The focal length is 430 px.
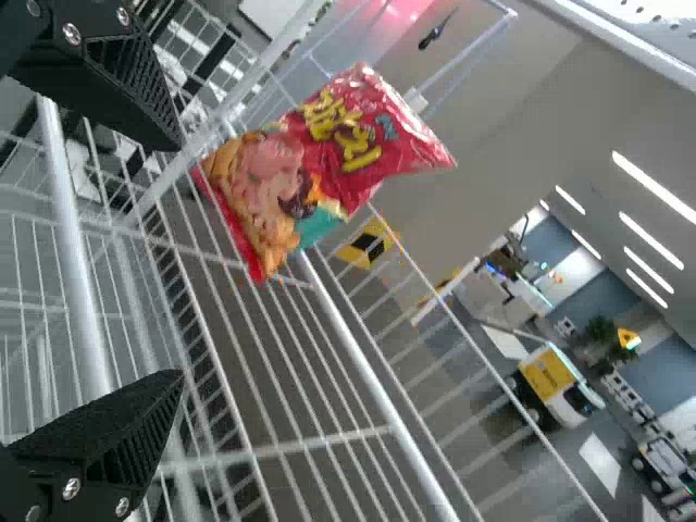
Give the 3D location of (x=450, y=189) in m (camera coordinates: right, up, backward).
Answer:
(0.373, 0.263, -1.637)

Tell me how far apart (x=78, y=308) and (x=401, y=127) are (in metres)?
0.29

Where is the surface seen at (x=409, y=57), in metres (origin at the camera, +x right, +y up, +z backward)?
(0.238, 0.850, -1.797)

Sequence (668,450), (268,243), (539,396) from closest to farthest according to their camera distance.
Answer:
(268,243) < (539,396) < (668,450)

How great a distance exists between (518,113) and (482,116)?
0.398 feet

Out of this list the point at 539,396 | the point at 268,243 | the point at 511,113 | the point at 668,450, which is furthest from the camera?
the point at 668,450

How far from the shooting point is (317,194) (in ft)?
1.29

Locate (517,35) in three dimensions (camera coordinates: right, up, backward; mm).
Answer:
(588, 802, -1522)

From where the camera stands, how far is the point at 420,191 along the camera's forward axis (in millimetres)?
1611

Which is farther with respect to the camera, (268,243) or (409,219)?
(409,219)

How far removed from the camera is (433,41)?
1.74 m

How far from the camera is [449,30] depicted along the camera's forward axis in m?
1.71

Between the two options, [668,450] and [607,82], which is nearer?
[607,82]

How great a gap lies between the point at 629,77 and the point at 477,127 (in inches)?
26.44

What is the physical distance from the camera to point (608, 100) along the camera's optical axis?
1.70 metres

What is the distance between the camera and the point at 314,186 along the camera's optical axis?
0.39m

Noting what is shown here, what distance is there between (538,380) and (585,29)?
4.39 metres

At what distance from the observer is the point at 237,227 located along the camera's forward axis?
0.40 meters

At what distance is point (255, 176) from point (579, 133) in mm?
1782

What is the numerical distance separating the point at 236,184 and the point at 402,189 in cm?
129.6

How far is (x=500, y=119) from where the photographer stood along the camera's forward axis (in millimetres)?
1483

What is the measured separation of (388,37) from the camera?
1891 millimetres

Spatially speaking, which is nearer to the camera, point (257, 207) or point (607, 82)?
point (257, 207)
